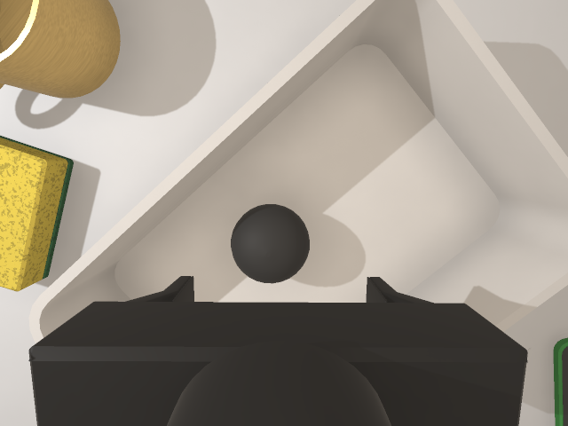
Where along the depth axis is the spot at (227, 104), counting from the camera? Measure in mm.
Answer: 251 mm.
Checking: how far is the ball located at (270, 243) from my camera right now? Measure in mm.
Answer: 208 mm.
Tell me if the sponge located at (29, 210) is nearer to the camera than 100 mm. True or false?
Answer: False.
